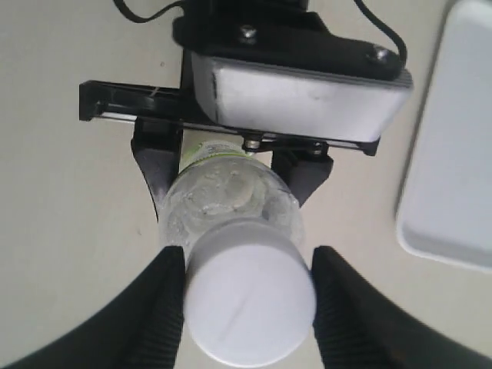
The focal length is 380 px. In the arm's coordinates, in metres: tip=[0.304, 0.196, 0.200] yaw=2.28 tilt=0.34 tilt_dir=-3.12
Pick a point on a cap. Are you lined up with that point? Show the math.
Cap: pixel (250, 297)
Spot straight below the gripper: (188, 182)
Gap right in the image ≈ -0.005 m (measured parallel to the ground, though from here the point appears right of the landing spot)
Gap up in the image ≈ 0.002 m
Image right, in the arm's axes = (cos(yaw), sin(yaw)) = (cos(2.28), sin(2.28)) = (-0.651, 0.759)
Image up, in the arm's axes = (-sin(yaw), cos(yaw)) = (-0.759, -0.651)
Move = gap right · image right + gap up · image up = -0.005 · (-0.651, 0.759) + 0.002 · (-0.759, -0.651) = (0.002, -0.005) m
Target = tip + move = (0.304, 0.196) + (0.002, -0.005) = (0.306, 0.191) m
Length of the move = √(0.002² + (-0.005)²) = 0.005 m
Lined up (within 0.02 m)? 0.005 < 0.02, so yes
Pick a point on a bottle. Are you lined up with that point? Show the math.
Bottle: pixel (229, 211)
Spot straight below the gripper: (188, 182)
Gap right in the image ≈ 0.000 m
Gap up in the image ≈ 0.015 m (measured parallel to the ground, though from here the point appears below the landing spot)
Image right, in the arm's axes = (cos(yaw), sin(yaw)) = (cos(2.28), sin(2.28)) = (-0.651, 0.759)
Image up, in the arm's axes = (-sin(yaw), cos(yaw)) = (-0.759, -0.651)
Move = gap right · image right + gap up · image up = 0.000 · (-0.651, 0.759) + 0.015 · (-0.759, -0.651) = (-0.011, -0.010) m
Target = tip + move = (0.304, 0.196) + (-0.011, -0.010) = (0.293, 0.186) m
Length of the move = √((-0.011)² + (-0.010)²) = 0.015 m
Lined up (within 0.02 m)? 0.015 < 0.02, so yes
